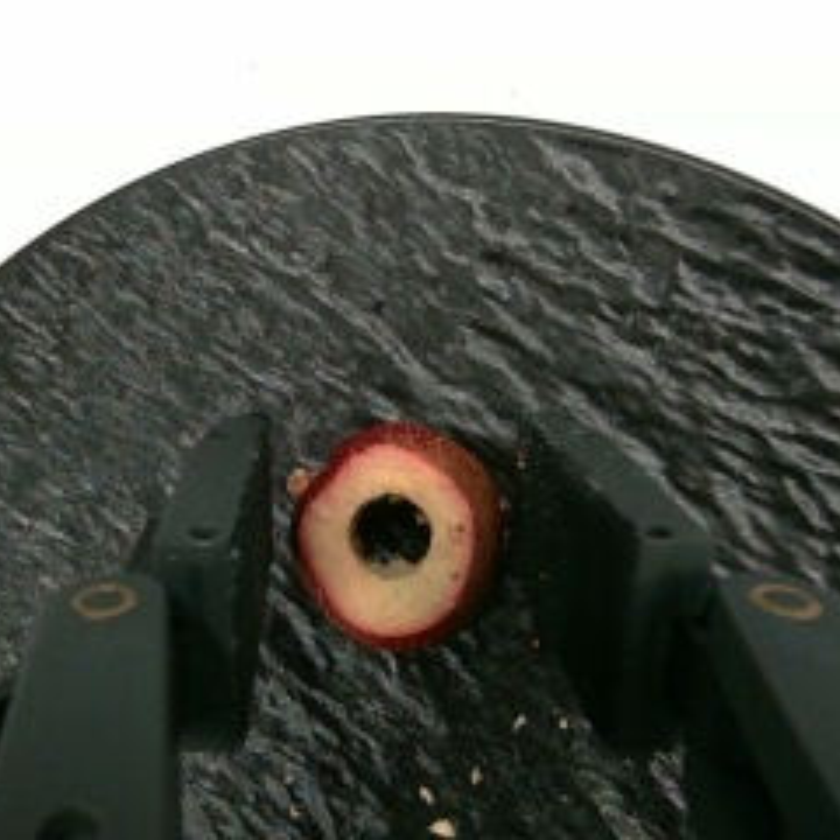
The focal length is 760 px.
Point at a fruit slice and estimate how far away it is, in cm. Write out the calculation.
Position in the image: (397, 516)
Edges: (326, 468), (474, 601)
Apparent size = sqrt((474 - 326)**2 + (601 - 468)**2) = 199 px
Actual size ~ 2.6 cm
Distance from the camera = focal length * actual size / apparent size = 760 * 2.6 / 199 = 9.9 cm
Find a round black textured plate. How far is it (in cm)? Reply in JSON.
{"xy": [449, 271], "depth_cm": 11.7}
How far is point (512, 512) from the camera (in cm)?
9.7
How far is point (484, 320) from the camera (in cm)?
11.6
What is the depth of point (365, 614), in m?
0.10
